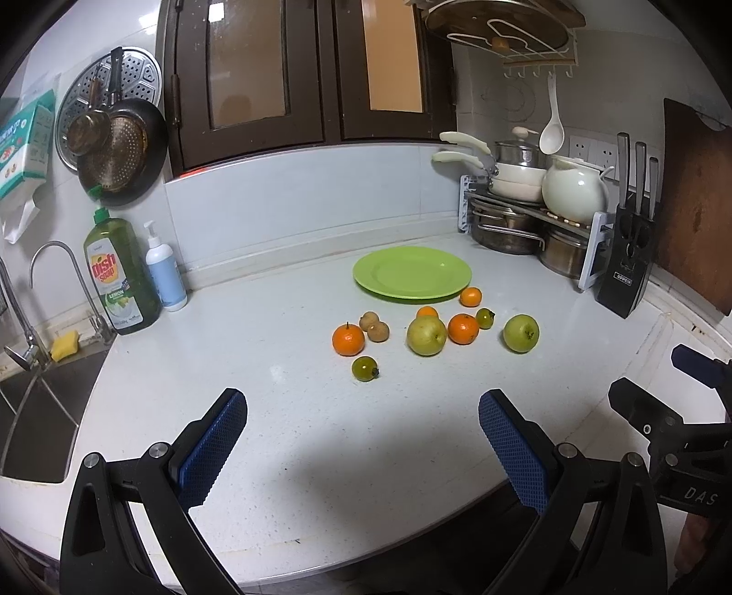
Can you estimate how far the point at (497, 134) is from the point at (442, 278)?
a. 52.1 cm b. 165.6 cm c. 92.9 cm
a.
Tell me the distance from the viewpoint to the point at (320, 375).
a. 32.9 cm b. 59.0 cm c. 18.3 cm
a.
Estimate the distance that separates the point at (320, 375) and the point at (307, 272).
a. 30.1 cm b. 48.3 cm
a.
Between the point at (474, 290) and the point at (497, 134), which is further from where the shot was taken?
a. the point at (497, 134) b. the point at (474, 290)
a.
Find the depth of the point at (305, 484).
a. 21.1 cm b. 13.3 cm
a.
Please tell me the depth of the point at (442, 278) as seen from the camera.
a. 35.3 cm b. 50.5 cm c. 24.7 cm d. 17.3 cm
b.
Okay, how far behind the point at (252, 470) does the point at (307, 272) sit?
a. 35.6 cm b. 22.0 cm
a.
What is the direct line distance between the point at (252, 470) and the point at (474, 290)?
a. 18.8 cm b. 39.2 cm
b.
